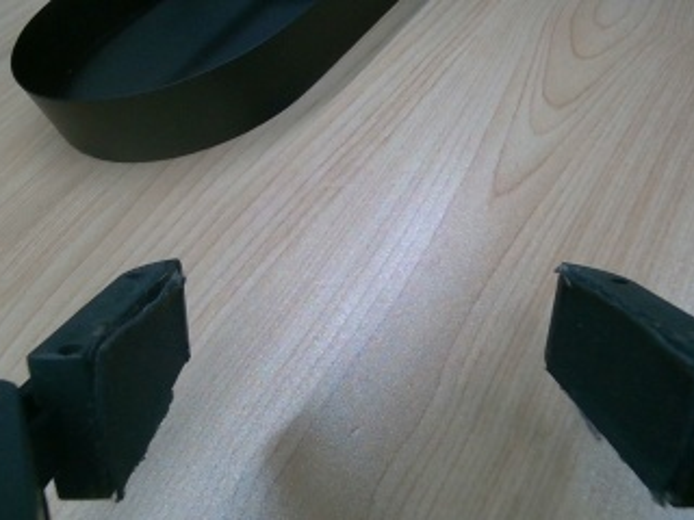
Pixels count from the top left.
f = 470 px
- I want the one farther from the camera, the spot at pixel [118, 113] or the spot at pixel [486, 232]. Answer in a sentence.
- That would be the spot at pixel [118, 113].
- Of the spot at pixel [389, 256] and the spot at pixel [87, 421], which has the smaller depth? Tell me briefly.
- The spot at pixel [87, 421], I think.
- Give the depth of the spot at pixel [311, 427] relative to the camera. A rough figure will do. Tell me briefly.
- Estimated at 5 inches.
